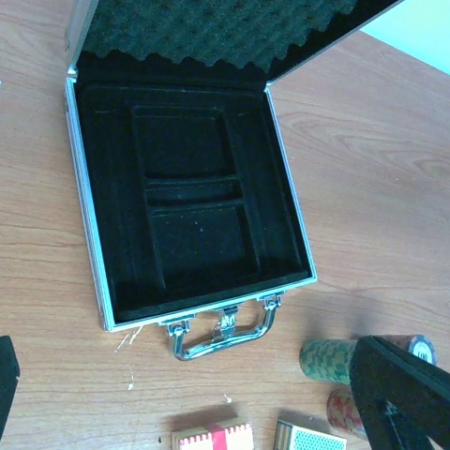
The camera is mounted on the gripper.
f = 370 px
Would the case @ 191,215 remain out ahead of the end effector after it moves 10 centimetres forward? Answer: Yes
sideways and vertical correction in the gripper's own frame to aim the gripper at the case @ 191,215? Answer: 0.7 centimetres right and 6.2 centimetres down
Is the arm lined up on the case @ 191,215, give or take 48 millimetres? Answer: No
